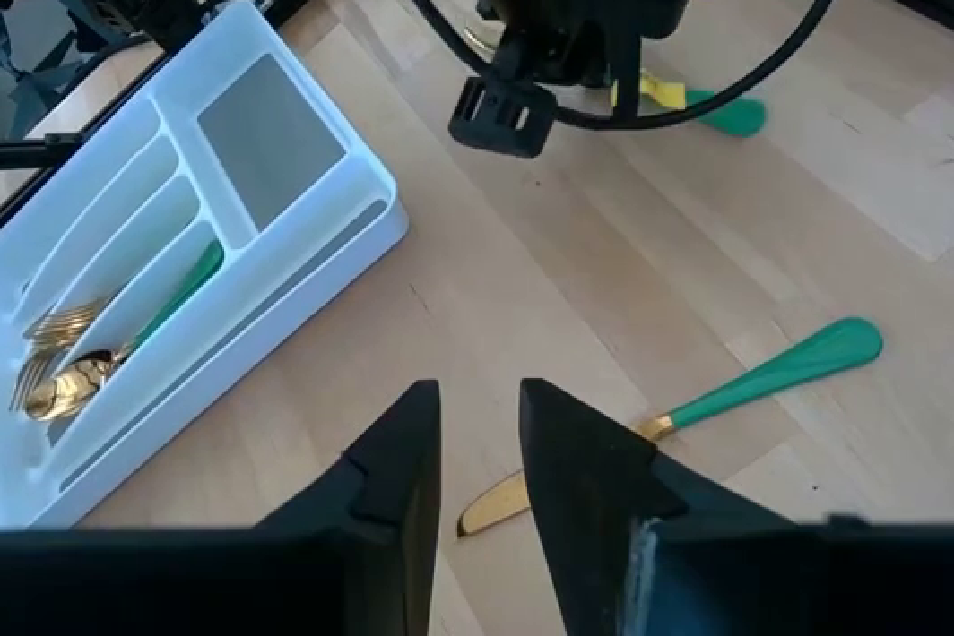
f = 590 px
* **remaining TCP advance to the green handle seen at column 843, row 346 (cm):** 15.5
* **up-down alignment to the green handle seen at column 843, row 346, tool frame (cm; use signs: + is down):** 5.6
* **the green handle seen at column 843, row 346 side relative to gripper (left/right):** right
